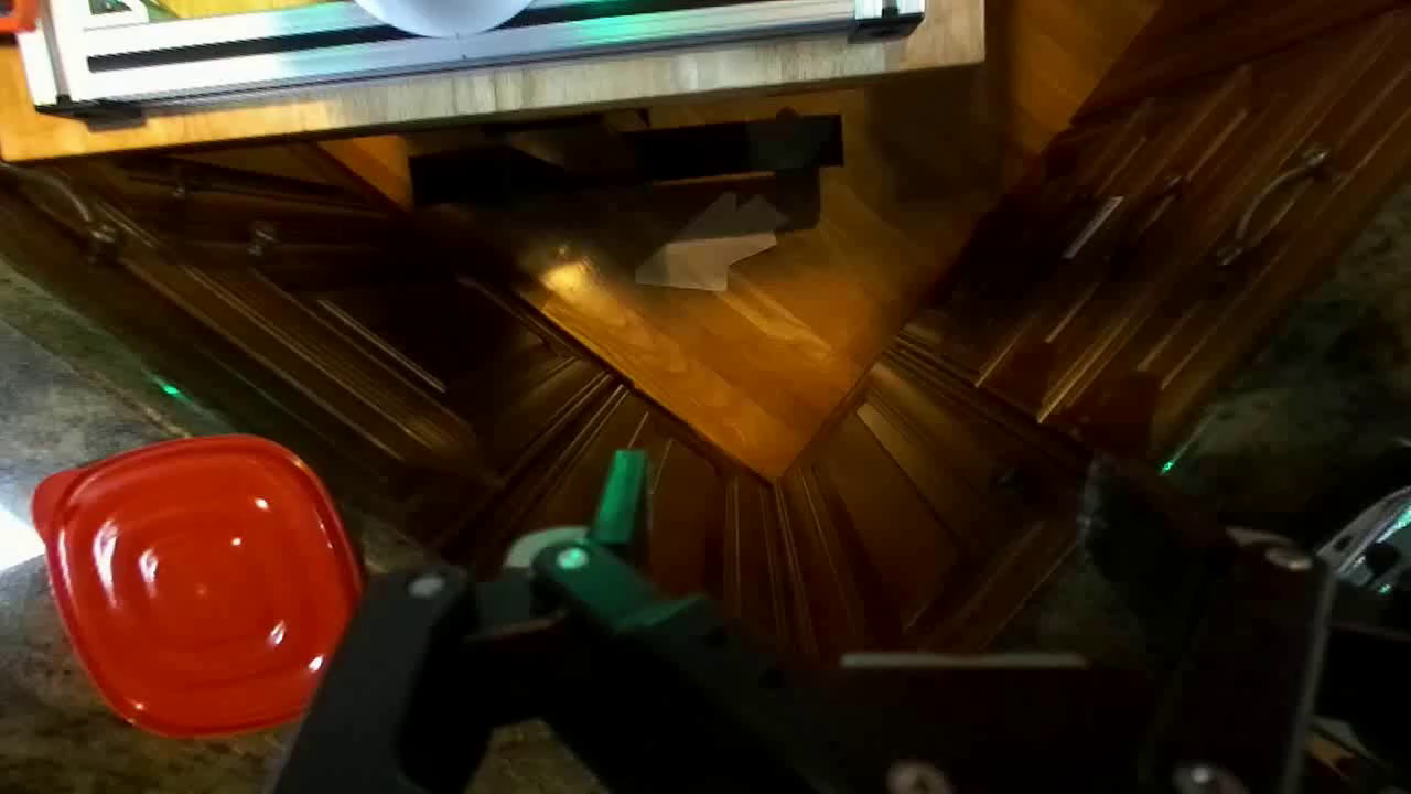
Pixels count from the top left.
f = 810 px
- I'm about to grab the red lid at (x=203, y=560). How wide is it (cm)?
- 15.7cm
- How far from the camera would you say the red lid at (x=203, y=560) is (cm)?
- 41.8cm
